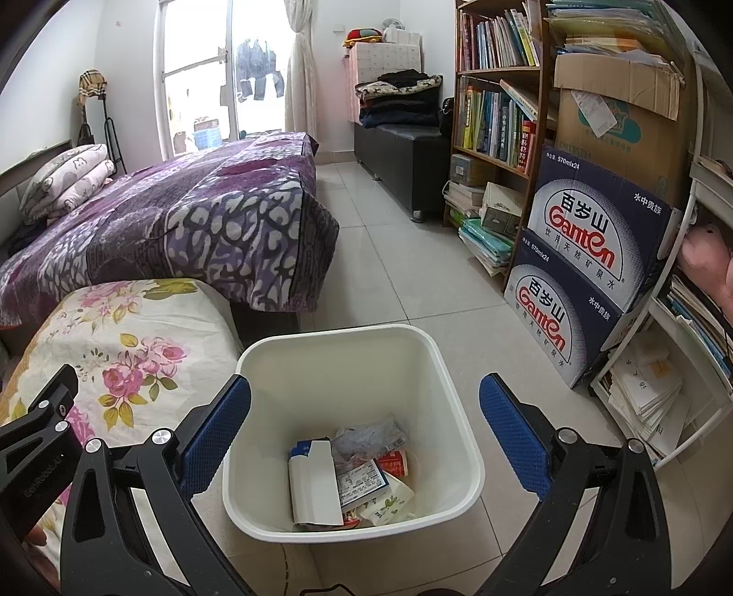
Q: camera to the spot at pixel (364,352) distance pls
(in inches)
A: 13.2 inches
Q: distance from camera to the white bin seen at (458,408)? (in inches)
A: 9.6 inches
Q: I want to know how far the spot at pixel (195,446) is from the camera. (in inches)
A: 2.4 inches
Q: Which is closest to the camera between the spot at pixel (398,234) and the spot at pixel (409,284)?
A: the spot at pixel (409,284)
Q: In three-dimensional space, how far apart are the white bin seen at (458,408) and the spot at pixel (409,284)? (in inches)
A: 24.5 inches
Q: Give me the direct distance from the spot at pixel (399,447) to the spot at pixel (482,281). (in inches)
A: 25.3 inches
